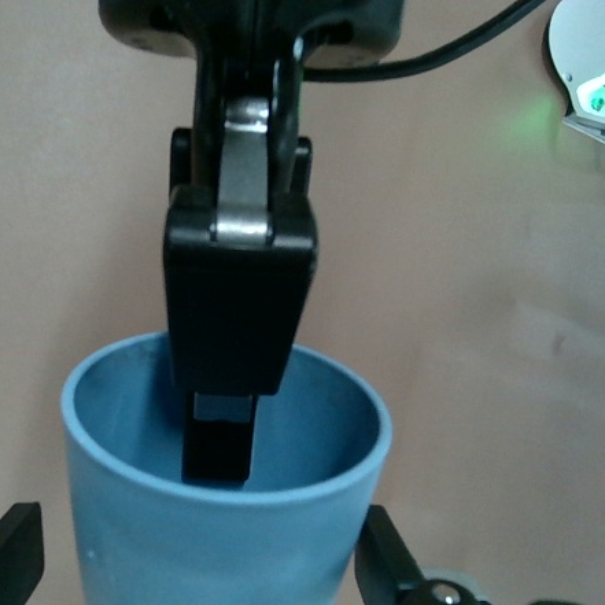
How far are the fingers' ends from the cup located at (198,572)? Roughly 5.1 cm
